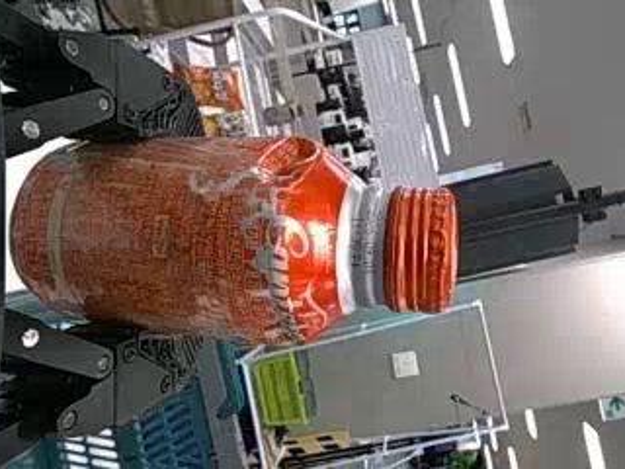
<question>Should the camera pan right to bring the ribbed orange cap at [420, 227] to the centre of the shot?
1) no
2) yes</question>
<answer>2) yes</answer>
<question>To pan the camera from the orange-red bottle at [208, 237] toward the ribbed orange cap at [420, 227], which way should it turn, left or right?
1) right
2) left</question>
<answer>1) right</answer>
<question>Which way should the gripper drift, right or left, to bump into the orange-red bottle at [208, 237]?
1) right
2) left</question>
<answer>2) left</answer>
